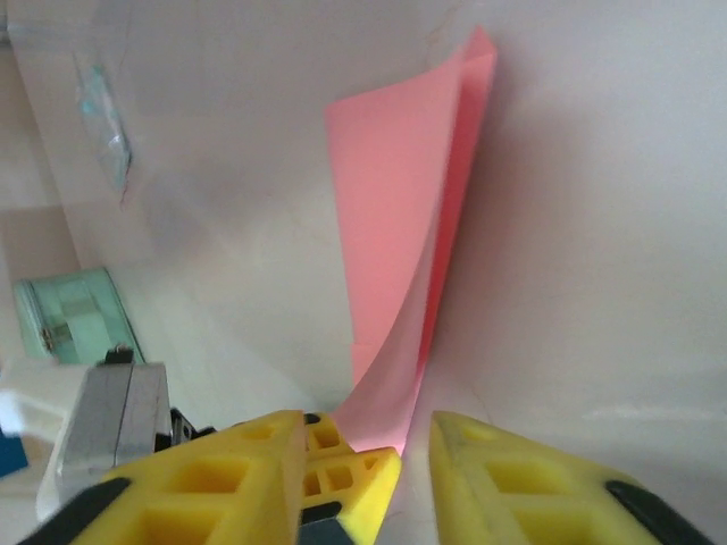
**Could you figure out which of the spot at pixel <307, 287> and the spot at pixel <670, 232> is farther away?**
the spot at pixel <307, 287>

**Which is at a greater distance from the camera, the spot at pixel <384, 485> or the spot at pixel <441, 90>?**
the spot at pixel <384, 485>

**Work out how far the spot at pixel <528, 323> is from the camera's viewpoint.**
roughly 13.7 centimetres

**Does the spot at pixel <207, 22> lie farther from the camera than the spot at pixel <343, 262>?**
yes

**How far are the spot at pixel <670, 232> and the spot at pixel <384, 485> from each other?**
roughly 13.8 centimetres

**how far apart the spot at pixel <307, 287> and the spot at pixel <343, 262>**
roughly 3.4 centimetres

